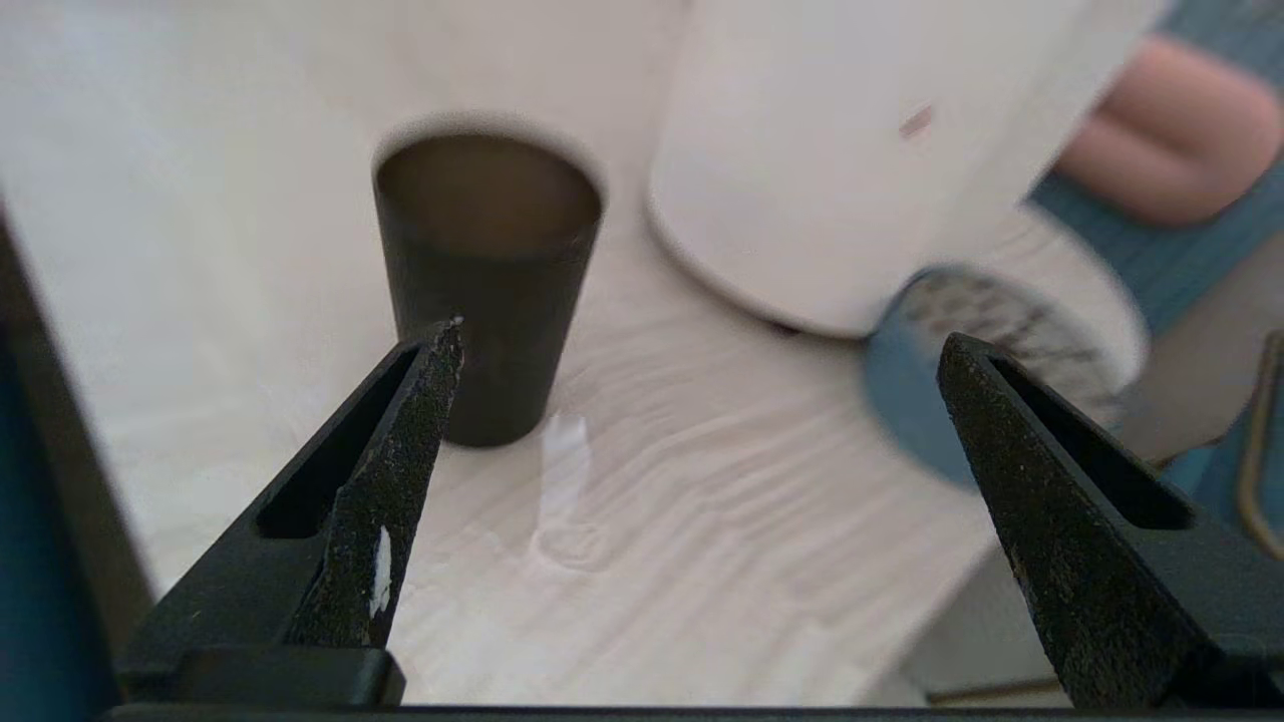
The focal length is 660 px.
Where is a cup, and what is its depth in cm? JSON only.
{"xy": [487, 281], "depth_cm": 21.2}
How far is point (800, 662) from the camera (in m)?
0.26
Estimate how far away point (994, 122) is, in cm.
28.5
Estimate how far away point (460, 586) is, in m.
0.24
